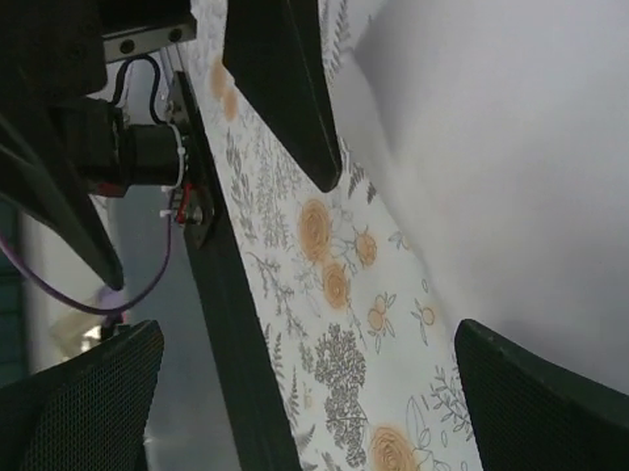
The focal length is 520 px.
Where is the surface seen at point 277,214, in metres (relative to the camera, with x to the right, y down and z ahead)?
(-0.027, -0.015, 0.376)

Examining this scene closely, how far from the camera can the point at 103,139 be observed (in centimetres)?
47.0

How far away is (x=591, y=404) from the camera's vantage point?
3.26 inches

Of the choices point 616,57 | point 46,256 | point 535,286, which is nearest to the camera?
point 616,57

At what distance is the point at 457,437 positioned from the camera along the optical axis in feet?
0.75

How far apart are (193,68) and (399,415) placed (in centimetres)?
40.8

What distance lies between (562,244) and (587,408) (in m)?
0.11

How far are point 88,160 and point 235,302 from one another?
18.2 centimetres

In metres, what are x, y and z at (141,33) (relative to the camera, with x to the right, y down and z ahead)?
(-0.063, -0.074, 0.192)

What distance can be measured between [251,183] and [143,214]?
0.40 metres

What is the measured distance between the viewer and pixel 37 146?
0.422ft

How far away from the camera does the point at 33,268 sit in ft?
7.82

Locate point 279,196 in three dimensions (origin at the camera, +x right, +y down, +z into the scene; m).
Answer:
(-0.025, -0.028, 0.373)

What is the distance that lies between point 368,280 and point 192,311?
33.6cm

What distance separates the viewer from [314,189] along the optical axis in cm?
33.0

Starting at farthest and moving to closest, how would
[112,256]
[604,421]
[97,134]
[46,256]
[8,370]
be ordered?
[46,256], [8,370], [97,134], [112,256], [604,421]

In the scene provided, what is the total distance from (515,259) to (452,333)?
0.161 ft

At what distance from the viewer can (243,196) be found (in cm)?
42.8

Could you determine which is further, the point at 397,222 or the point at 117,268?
the point at 397,222

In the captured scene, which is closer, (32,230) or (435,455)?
(435,455)

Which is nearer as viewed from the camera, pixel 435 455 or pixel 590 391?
pixel 590 391

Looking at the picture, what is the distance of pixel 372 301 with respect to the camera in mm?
280

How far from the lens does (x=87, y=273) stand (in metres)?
2.45
